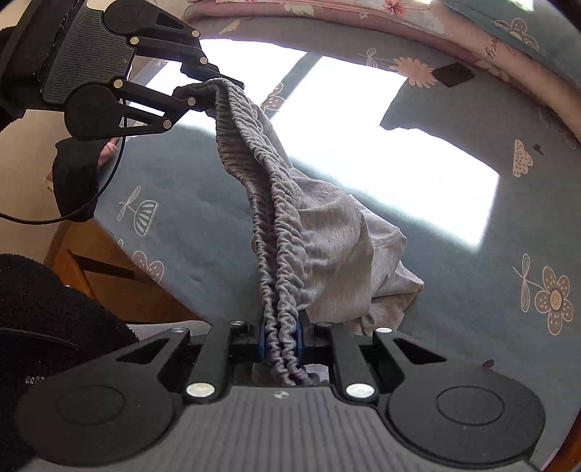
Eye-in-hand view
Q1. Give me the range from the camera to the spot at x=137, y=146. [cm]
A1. about 75.7 centimetres

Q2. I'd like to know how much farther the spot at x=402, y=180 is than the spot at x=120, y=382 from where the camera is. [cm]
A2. about 48.4 centimetres

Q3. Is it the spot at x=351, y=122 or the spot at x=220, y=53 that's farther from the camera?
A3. the spot at x=220, y=53

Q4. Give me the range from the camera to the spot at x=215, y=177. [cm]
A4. about 64.1 centimetres

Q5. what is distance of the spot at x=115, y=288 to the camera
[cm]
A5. about 124.0 centimetres

